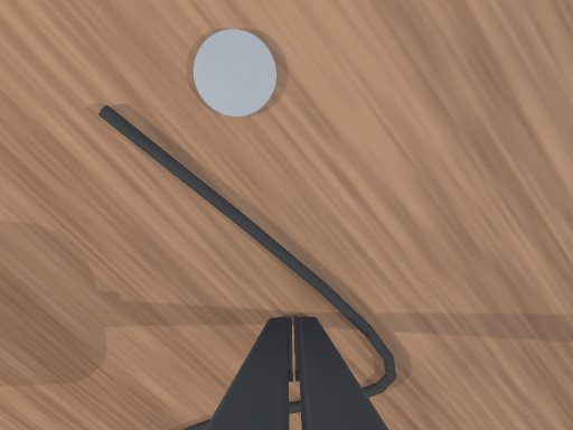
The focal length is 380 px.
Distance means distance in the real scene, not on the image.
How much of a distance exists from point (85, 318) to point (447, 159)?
0.468 feet

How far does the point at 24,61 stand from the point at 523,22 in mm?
148

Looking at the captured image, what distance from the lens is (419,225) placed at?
0.436 feet

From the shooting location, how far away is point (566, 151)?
0.407ft

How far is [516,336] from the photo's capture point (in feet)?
0.487

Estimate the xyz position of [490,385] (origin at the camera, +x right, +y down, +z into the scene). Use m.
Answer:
(0.084, 0.070, 0.157)

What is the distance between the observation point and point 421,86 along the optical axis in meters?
0.117

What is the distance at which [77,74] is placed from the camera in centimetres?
11.6

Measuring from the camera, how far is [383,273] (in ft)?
0.457

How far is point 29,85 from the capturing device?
0.117 metres

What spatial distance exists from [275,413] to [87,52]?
116 mm

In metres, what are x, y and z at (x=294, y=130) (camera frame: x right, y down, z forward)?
(0.003, -0.027, 0.122)

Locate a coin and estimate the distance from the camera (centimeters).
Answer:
[234,73], 11.4 centimeters

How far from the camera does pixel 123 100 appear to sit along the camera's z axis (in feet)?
0.389
